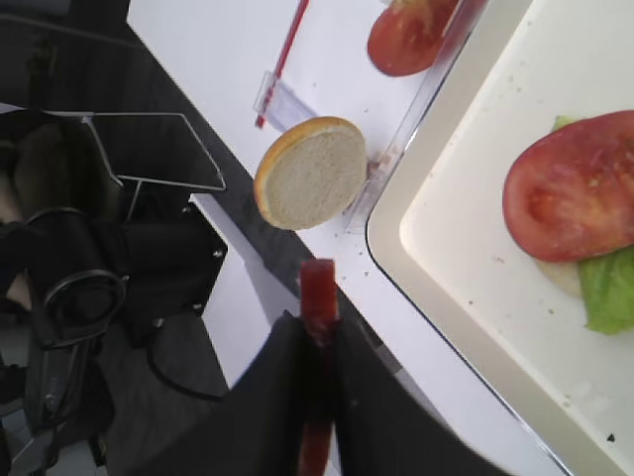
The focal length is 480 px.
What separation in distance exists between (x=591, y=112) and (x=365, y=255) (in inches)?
6.94

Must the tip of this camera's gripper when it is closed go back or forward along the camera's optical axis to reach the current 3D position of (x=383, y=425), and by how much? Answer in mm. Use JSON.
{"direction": "back", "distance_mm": 46}

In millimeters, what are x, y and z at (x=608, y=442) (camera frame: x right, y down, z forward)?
(145, 110, 244)

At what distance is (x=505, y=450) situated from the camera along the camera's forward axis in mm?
288

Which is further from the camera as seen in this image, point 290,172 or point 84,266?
point 84,266

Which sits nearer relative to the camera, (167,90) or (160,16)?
(160,16)

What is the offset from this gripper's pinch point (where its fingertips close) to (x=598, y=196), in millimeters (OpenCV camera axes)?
(125, -45, 99)

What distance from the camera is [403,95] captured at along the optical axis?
0.333 meters

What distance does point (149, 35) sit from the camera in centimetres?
62.9

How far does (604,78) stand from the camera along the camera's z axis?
0.241 metres

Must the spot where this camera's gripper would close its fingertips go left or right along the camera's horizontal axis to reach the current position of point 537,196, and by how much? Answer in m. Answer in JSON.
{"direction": "right", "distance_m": 0.107}

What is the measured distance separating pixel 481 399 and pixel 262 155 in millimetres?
281

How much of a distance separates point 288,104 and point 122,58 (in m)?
2.459

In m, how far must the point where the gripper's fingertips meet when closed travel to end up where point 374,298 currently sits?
0.245

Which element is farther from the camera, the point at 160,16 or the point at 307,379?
the point at 160,16

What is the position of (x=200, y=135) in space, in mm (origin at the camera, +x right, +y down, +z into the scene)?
(-462, -339, 1880)

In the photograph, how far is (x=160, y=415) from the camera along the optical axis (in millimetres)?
2478

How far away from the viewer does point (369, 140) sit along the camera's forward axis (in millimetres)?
358

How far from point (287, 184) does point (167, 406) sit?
7.894 feet

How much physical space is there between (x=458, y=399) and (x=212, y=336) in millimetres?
279

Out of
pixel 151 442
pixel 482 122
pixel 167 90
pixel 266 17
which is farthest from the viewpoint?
pixel 151 442

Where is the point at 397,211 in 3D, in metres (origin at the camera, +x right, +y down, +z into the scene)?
(0.053, -0.008, 0.329)

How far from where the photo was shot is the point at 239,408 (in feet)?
0.258

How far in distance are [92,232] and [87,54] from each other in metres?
2.954

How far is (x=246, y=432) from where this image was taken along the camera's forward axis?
0.234 ft

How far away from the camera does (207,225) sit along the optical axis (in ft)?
1.566

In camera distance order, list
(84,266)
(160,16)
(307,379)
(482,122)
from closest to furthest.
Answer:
(307,379) → (482,122) → (84,266) → (160,16)
